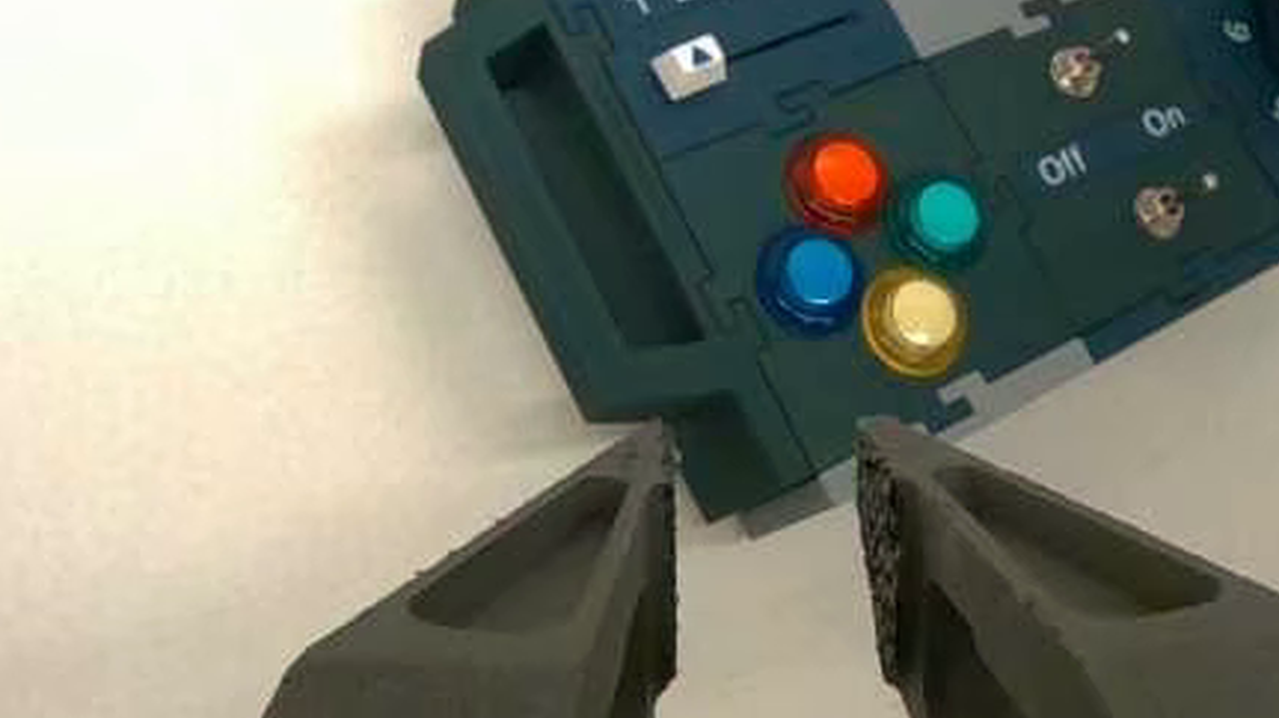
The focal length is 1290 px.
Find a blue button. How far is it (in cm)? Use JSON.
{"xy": [802, 268], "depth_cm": 36.5}
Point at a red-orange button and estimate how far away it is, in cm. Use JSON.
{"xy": [838, 179], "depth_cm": 37.8}
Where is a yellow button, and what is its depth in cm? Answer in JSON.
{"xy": [909, 313], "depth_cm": 36.9}
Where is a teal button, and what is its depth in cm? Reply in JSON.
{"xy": [942, 215], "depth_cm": 38.3}
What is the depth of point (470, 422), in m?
0.420
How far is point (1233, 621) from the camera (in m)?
0.086
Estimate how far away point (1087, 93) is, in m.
0.423
